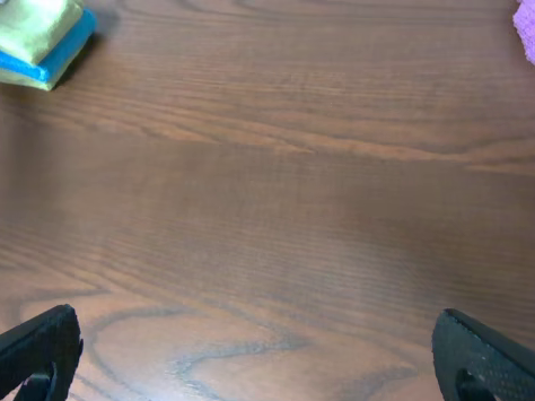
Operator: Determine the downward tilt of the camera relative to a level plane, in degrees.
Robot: 61
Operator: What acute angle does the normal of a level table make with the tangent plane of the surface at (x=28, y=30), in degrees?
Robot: 73
